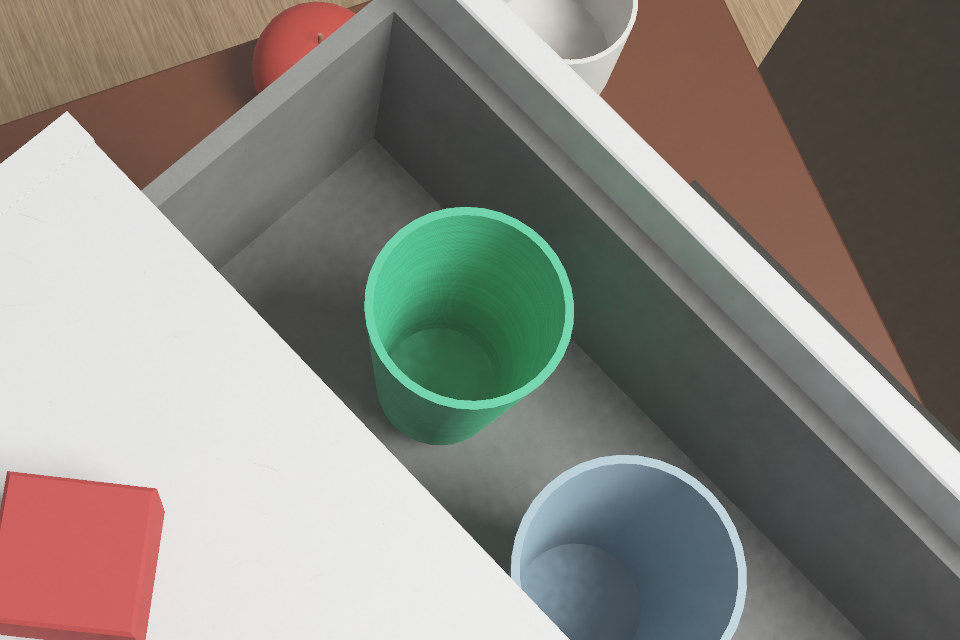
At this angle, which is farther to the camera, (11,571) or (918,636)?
(918,636)

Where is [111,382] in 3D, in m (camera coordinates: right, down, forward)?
(-0.111, 0.019, 0.519)

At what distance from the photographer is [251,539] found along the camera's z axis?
0.512 m

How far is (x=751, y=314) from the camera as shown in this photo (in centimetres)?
58.0

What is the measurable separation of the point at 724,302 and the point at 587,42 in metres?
0.570

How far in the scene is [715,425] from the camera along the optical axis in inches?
25.76

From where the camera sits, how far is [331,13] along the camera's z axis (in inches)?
41.14

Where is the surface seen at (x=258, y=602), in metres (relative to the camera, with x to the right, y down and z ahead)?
(-0.065, 0.083, 0.507)

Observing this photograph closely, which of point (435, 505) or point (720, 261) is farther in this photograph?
point (720, 261)

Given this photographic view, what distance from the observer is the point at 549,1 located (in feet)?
3.728

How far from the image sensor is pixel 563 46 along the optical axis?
1.129 meters

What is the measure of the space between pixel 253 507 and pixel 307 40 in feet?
1.855

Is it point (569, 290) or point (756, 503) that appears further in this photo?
point (756, 503)

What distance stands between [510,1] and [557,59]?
1.851ft

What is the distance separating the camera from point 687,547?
0.624 m

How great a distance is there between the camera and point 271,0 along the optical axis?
2.043m

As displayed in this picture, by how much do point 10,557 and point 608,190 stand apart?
0.243m

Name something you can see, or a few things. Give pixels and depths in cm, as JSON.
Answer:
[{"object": "cup", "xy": [464, 321], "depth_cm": 69.1}]
